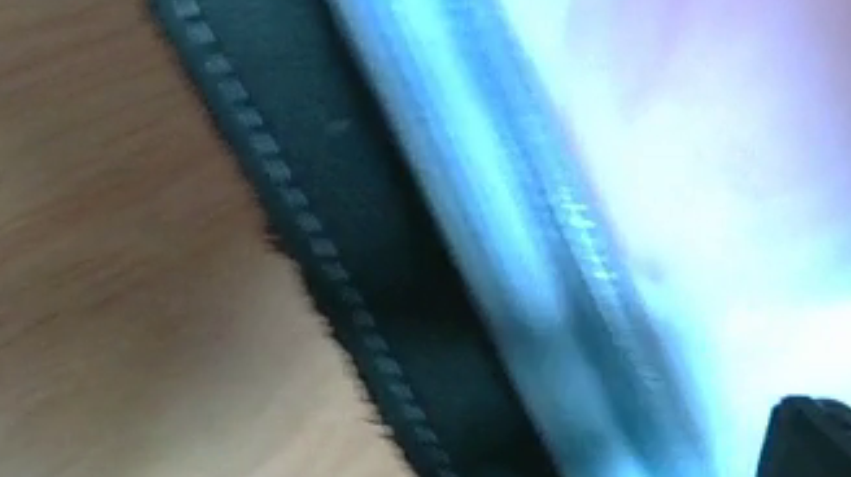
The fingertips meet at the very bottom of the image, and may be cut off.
**what's the in-plane offset to the card holder near (x=239, y=1) from the tool tip's line
(in millimeters) Tell me briefly.**
Move 6mm left and 41mm up.

**What's the approach-axis offset to the card holder near (x=239, y=1) from the fingertips (millimeters)? Tell me briefly.**
Around 12mm forward.

